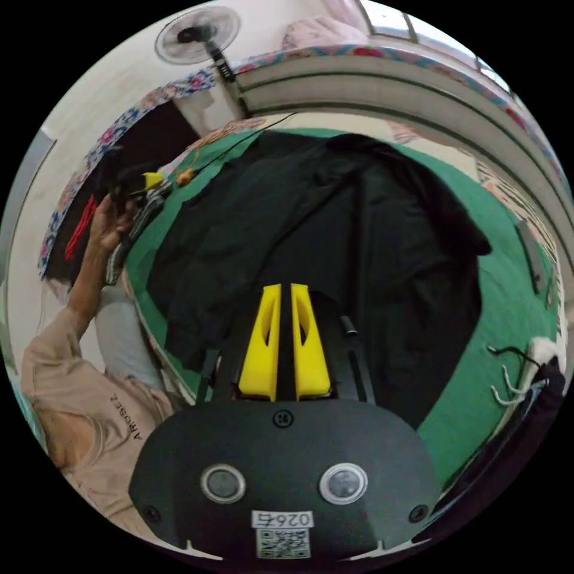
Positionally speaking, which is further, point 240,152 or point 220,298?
point 240,152

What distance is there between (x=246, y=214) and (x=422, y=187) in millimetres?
433

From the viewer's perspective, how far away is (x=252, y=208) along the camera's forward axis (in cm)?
39.6

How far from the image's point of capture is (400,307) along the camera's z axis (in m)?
0.250

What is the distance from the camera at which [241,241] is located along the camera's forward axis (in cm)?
38.0

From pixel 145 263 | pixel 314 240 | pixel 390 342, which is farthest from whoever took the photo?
pixel 145 263

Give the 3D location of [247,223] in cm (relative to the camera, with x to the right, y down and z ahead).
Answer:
(-10.0, -16.3, 38.8)

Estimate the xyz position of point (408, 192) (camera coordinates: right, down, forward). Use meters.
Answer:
(0.277, -0.226, 0.294)

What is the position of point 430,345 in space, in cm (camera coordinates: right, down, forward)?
(23.2, 9.0, 21.0)

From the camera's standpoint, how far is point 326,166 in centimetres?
35.9

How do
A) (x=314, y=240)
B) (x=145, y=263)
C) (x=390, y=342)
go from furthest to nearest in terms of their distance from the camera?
(x=145, y=263)
(x=314, y=240)
(x=390, y=342)

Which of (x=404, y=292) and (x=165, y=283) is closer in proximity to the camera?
(x=404, y=292)

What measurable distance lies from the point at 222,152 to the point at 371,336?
0.948 meters

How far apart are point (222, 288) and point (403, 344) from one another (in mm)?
374

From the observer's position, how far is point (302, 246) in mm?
337

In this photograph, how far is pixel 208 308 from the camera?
35.0 centimetres

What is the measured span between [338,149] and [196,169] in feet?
2.337

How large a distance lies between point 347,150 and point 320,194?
194mm

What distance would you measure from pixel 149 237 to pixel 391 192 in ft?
2.983

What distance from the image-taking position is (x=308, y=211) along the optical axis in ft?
1.143

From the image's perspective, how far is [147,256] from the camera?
0.542 metres

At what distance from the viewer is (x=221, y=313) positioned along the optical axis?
1.132ft

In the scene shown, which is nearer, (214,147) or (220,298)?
(220,298)
